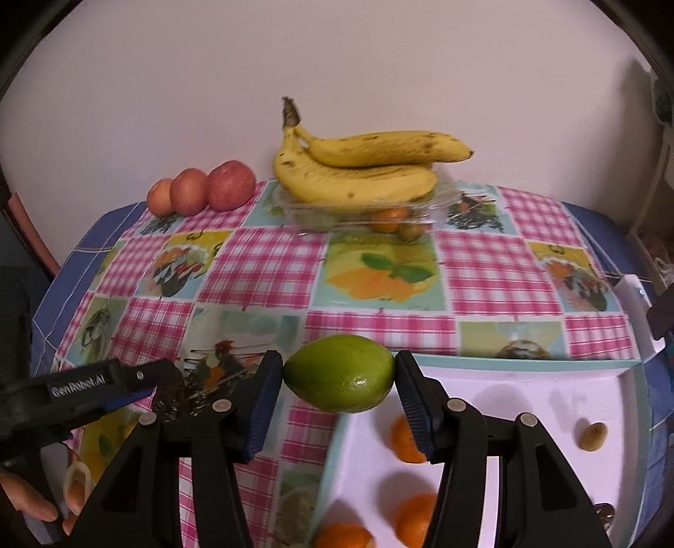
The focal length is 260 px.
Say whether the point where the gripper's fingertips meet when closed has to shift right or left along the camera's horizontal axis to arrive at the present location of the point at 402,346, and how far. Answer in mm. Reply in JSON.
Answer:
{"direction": "right", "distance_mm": 49}

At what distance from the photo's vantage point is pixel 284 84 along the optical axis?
273 mm

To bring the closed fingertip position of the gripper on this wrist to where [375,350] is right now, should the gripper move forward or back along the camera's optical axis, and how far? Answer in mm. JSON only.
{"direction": "back", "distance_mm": 19}

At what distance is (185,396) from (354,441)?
0.144m

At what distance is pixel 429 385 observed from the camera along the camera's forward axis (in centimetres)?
8.8

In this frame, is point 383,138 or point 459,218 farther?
point 459,218

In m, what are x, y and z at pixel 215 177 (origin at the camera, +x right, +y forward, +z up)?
(-0.169, 0.312, 0.158)

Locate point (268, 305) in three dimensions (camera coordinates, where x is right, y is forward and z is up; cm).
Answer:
(-6.0, 22.6, -1.4)

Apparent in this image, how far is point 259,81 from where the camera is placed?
0.883 feet

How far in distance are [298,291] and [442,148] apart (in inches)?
8.01

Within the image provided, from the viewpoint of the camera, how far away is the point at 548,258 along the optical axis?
0.750ft

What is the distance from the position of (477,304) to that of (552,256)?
0.153m

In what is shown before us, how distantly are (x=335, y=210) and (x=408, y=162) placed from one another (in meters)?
0.101

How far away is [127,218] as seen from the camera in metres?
0.413

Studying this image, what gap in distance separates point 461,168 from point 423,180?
0.509 feet

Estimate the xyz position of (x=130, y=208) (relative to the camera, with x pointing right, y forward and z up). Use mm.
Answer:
(-484, 445, 191)

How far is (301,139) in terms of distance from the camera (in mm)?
244

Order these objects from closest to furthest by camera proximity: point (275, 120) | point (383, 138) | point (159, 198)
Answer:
point (383, 138), point (275, 120), point (159, 198)

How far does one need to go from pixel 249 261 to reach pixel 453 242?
0.221m

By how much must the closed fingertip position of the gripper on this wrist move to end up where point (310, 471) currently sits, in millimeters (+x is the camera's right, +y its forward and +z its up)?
(-18, 13, -85)

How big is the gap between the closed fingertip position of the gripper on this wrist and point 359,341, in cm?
2.2

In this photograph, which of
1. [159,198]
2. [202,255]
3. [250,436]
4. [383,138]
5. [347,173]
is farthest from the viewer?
[159,198]

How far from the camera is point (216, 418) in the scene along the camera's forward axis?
0.069m

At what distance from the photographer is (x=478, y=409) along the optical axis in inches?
5.87

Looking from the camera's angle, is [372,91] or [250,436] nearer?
[250,436]

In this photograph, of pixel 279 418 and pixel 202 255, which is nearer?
pixel 279 418

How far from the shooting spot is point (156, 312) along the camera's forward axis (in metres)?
0.239
